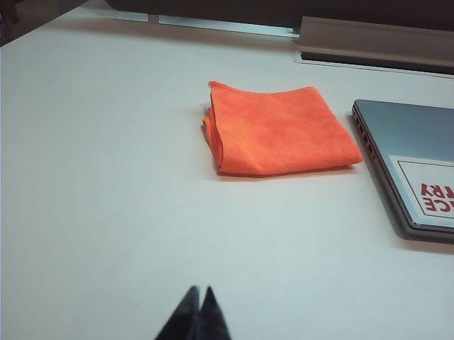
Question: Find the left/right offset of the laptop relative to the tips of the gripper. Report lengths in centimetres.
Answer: 20.4 centimeters right

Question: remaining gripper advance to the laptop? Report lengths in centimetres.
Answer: approximately 27.6 centimeters

